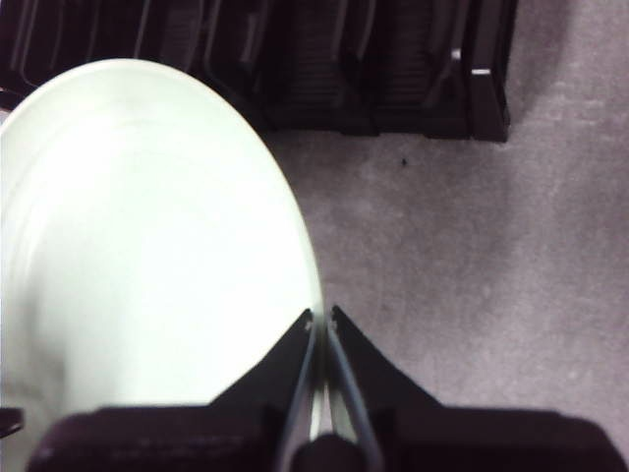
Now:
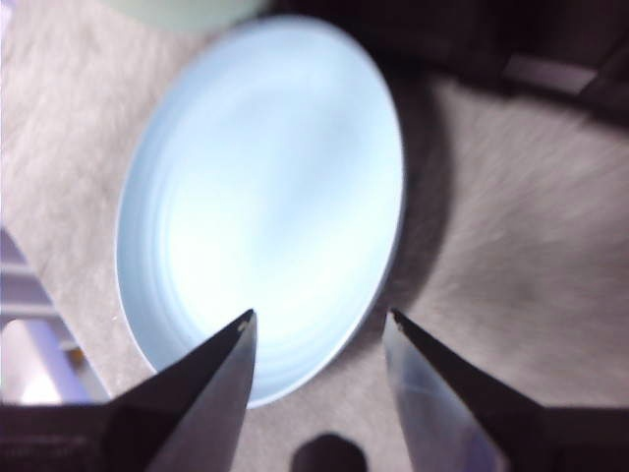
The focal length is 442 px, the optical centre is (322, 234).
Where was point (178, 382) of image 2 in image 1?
on the gripper
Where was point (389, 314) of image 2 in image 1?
on the gripper
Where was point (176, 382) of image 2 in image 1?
on the gripper
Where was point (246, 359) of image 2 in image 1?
on the gripper
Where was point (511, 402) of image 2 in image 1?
on the gripper
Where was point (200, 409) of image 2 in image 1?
on the gripper
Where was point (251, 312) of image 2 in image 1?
on the gripper
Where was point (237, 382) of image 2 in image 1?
on the gripper
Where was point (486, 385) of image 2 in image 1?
on the gripper
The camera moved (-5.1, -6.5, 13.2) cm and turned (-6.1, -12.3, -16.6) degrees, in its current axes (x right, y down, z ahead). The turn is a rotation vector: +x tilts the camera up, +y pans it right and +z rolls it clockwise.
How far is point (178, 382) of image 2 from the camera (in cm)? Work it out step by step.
In image 1: it moves with the camera, so can't triangulate
Estimated depth ≈ 8.7 cm
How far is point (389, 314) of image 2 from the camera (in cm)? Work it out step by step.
In image 1: it moves with the camera, so can't triangulate
Estimated depth ≈ 12.8 cm
